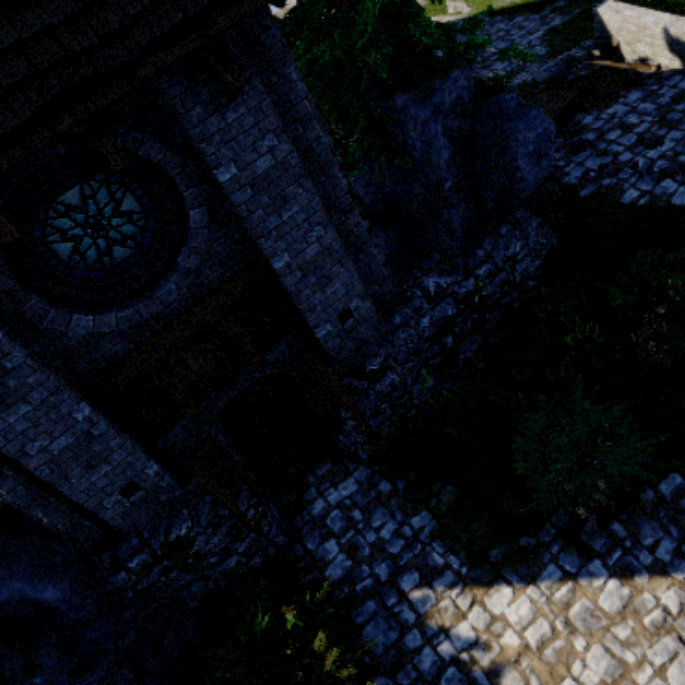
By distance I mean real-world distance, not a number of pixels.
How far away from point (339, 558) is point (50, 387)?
527 centimetres

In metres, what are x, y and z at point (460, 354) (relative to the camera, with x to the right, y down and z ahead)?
(2.02, 0.13, 10.39)

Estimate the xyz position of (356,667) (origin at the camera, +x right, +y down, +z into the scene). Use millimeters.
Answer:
(183, 4430, 8987)

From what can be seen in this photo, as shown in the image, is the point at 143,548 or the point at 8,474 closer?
the point at 8,474

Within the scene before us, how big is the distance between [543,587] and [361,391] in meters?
3.74

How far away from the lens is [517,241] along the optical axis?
9.98m

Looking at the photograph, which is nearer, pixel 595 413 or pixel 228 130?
pixel 228 130

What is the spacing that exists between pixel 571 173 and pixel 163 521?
30.5ft

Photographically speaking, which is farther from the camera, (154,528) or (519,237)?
(519,237)

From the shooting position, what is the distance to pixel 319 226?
7769mm

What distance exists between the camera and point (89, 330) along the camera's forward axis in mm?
7092

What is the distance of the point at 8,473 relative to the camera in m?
7.46

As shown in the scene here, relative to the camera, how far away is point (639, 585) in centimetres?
861

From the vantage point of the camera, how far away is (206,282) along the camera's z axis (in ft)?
25.1

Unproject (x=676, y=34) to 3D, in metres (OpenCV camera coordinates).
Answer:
(6.96, -6.46, 11.62)

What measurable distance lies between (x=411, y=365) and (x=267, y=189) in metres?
4.22

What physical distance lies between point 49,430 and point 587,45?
550 inches

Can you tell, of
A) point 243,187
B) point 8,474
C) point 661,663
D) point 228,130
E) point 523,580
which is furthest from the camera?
point 523,580

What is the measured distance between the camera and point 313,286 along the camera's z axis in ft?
27.1

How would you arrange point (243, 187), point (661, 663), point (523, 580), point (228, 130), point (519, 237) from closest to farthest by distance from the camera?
1. point (228, 130)
2. point (243, 187)
3. point (661, 663)
4. point (523, 580)
5. point (519, 237)

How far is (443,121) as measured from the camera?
8.74 metres

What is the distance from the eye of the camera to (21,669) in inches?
309

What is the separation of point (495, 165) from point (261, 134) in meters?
4.41
